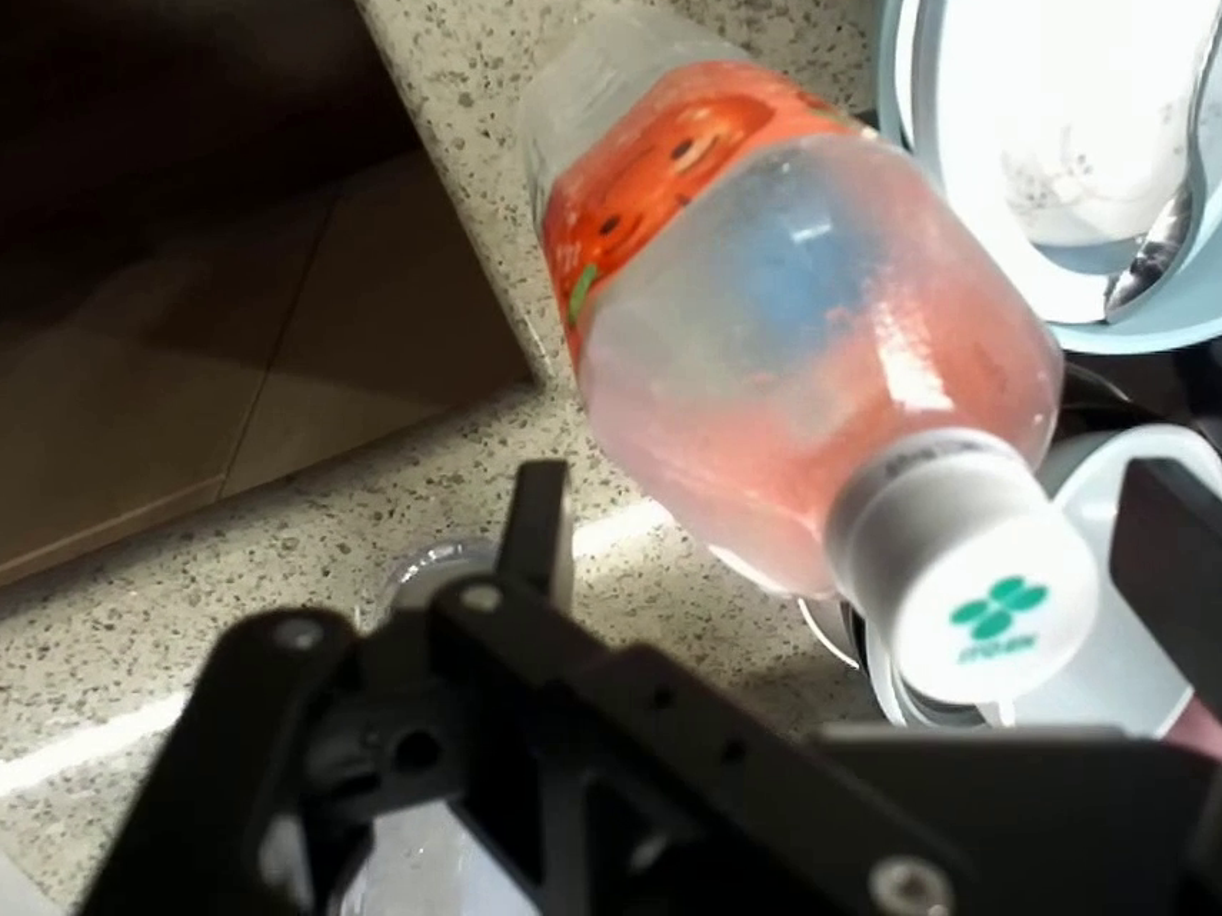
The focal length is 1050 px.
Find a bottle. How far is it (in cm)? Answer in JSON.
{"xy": [813, 353], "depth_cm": 16.2}
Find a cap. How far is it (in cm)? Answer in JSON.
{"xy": [959, 553], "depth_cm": 13.3}
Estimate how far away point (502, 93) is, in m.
0.39
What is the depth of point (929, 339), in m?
0.16
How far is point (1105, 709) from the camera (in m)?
0.47
